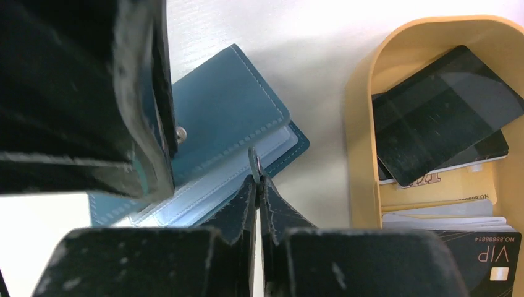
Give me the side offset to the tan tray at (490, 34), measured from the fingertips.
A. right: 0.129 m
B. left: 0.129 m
A
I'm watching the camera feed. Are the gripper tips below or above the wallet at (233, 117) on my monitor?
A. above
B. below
B
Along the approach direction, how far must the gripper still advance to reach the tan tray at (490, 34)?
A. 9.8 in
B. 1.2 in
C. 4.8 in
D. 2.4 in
D
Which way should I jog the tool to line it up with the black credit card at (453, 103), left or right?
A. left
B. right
B
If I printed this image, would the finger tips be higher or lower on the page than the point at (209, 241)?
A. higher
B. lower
A
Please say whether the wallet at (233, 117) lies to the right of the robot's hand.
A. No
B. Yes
A
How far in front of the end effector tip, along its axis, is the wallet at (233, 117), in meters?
0.015 m
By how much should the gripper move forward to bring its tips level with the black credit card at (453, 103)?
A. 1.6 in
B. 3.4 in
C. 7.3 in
A
